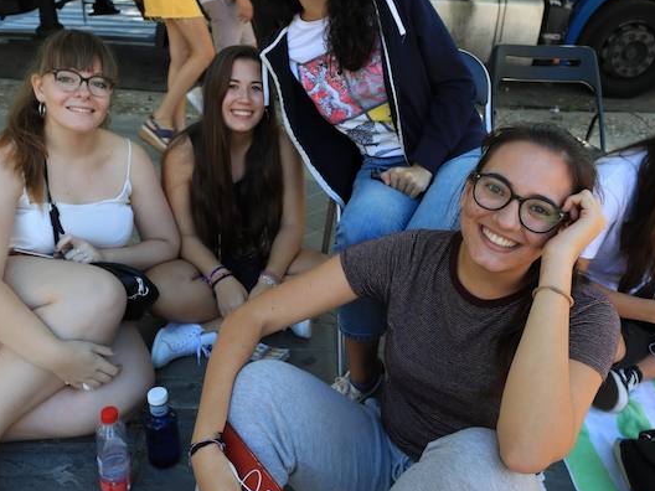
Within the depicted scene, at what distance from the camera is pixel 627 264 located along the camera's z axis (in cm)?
226

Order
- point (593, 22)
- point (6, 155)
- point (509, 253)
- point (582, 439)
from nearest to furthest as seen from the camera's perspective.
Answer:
point (509, 253)
point (6, 155)
point (582, 439)
point (593, 22)

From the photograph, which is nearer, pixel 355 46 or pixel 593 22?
pixel 355 46

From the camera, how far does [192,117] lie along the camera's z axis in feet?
18.7

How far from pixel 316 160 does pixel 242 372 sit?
106 cm

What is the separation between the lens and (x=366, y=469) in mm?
1557

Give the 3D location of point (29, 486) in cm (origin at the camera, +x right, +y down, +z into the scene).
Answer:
(-87, 70, 187)

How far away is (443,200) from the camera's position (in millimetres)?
2051

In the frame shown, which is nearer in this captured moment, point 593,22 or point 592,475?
point 592,475

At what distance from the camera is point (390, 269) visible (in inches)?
61.1

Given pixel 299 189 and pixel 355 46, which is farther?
pixel 299 189

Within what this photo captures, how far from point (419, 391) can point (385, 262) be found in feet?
1.04

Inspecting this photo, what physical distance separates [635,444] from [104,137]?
1.99 meters

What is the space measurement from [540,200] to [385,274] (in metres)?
0.41

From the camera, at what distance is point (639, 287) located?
2362 millimetres

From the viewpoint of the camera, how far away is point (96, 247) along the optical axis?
2155 mm

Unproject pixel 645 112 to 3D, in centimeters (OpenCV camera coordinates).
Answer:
(333, -140, 671)

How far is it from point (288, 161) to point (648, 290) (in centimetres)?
142

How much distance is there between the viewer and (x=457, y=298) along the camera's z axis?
1451 millimetres

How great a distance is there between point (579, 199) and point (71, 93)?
4.78 ft

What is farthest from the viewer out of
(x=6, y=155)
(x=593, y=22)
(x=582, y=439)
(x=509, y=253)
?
(x=593, y=22)

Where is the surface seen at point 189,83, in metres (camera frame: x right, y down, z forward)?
(-0.96, -1.12, 4.35)

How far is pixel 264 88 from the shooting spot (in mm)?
2271
